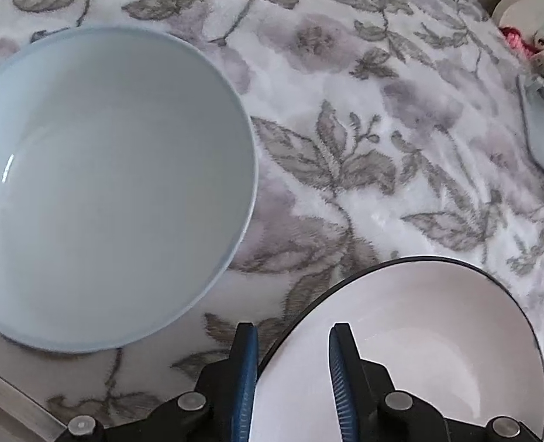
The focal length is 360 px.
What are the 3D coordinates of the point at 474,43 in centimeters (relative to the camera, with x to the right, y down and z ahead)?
(18.9, -17.3, 27.1)

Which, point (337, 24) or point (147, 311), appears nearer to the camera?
point (147, 311)

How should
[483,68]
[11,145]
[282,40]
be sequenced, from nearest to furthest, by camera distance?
[11,145] → [282,40] → [483,68]

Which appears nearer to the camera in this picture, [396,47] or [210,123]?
[210,123]

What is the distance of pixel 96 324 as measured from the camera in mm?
92

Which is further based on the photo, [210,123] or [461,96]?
[461,96]

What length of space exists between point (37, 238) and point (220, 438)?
99 millimetres

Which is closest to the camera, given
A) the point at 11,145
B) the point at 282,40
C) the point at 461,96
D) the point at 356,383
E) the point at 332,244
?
the point at 356,383

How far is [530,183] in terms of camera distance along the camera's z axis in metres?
0.234

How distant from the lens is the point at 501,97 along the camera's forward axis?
10.09 inches

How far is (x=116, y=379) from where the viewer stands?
0.127 m

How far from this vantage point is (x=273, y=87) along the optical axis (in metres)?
0.185

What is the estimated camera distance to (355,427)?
70mm

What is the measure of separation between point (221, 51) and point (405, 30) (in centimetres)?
15.3

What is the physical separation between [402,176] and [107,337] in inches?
6.62

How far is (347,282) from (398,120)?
0.390 ft

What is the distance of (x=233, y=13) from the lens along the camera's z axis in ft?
0.610

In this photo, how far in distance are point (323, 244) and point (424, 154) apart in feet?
0.306

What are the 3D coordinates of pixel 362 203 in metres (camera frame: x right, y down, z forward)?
(0.046, -0.009, 0.179)

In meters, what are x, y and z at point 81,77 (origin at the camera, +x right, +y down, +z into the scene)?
(-0.075, -0.057, 0.119)

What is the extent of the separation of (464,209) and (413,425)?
171mm

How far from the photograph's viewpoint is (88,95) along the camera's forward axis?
0.124 meters

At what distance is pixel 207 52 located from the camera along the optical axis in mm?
181
